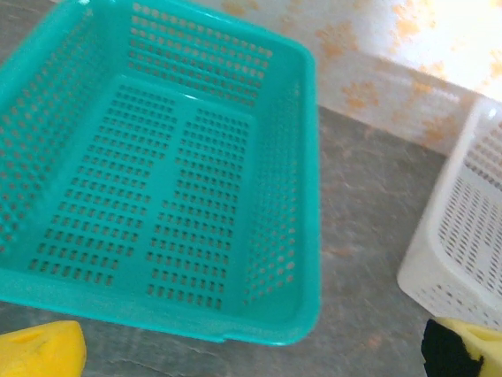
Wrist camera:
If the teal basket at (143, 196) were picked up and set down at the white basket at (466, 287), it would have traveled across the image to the right.
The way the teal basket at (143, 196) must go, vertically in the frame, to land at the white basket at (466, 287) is down.
